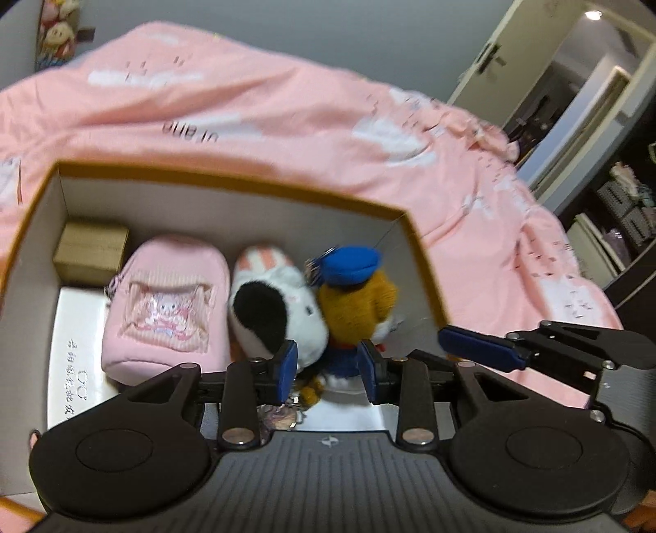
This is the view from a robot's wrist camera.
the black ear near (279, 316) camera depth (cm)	20.1
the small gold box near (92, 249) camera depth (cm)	17.6
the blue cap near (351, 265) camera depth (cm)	21.6
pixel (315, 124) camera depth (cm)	46.8
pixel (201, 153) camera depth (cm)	31.2
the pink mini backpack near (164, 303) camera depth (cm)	19.1
